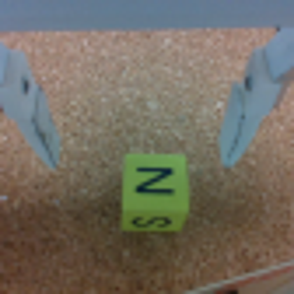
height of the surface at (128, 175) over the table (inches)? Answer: around 1.4 in
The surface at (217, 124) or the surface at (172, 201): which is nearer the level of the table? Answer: the surface at (217, 124)
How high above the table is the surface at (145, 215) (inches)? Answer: around 1.1 in
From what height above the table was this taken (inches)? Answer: around 8.2 in
